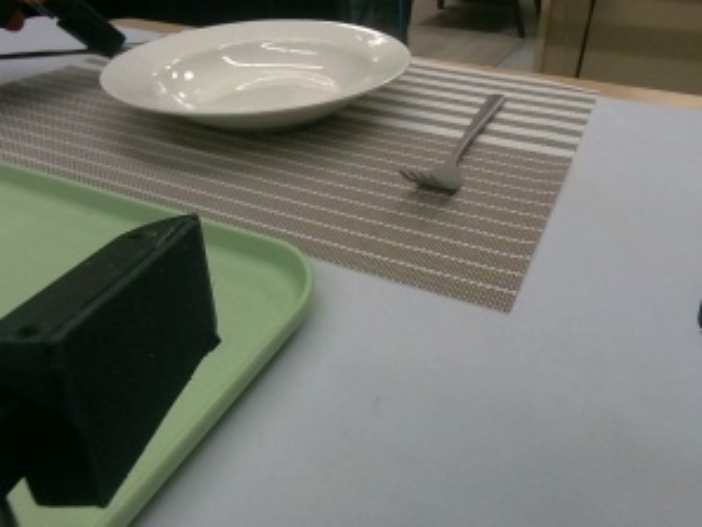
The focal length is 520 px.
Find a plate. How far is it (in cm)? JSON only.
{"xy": [258, 74], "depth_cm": 42.3}
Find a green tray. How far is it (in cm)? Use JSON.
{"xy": [15, 223], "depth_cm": 25.4}
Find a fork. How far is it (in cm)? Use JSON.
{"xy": [443, 178], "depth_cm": 29.5}
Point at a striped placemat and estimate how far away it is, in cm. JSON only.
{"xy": [303, 185], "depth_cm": 29.3}
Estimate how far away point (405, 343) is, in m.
0.198
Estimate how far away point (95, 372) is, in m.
0.061
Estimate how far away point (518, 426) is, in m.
0.168
